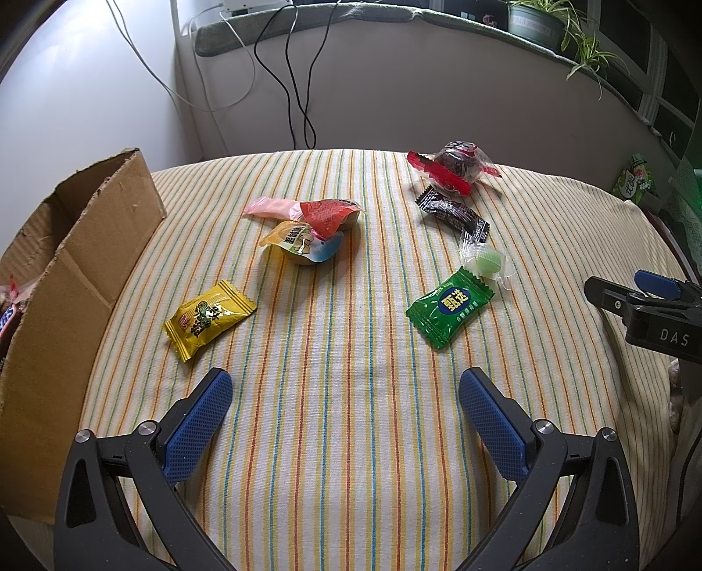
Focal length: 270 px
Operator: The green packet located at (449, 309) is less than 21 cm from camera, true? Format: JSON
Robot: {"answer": true}
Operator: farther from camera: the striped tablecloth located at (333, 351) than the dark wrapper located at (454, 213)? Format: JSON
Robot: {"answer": false}
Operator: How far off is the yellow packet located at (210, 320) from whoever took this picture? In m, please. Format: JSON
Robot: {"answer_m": 0.116}
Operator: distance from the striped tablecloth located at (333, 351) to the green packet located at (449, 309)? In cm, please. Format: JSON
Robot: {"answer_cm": 5.8}
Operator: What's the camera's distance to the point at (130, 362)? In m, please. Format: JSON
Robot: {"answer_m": 0.109}
